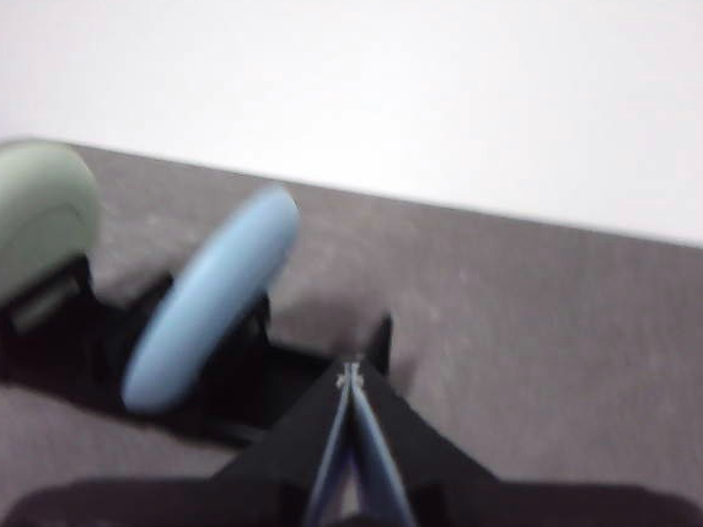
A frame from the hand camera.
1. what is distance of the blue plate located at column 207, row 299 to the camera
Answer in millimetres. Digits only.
340
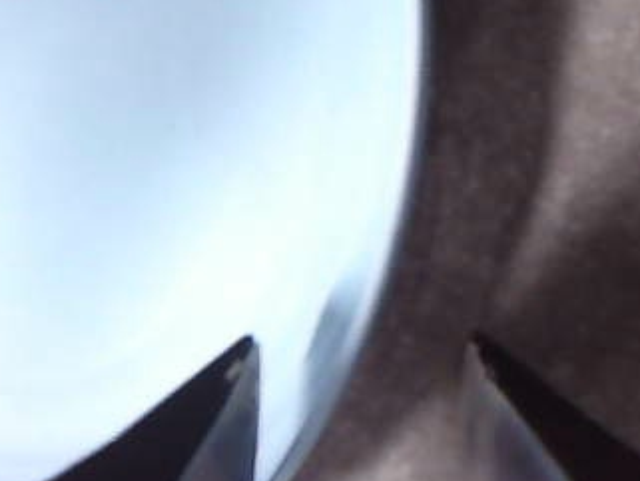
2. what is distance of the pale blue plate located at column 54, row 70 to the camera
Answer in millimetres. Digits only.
162
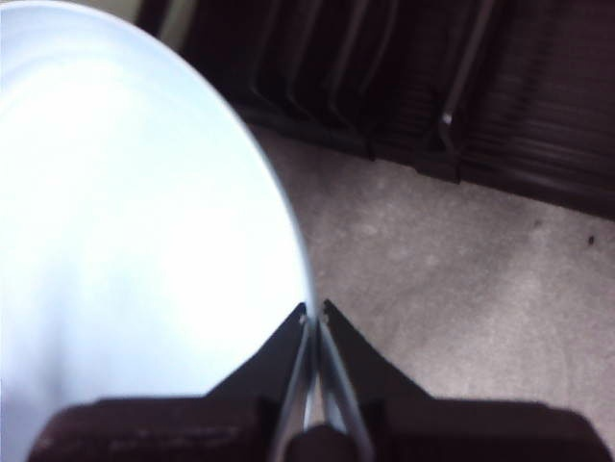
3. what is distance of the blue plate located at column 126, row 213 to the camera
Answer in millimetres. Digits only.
179
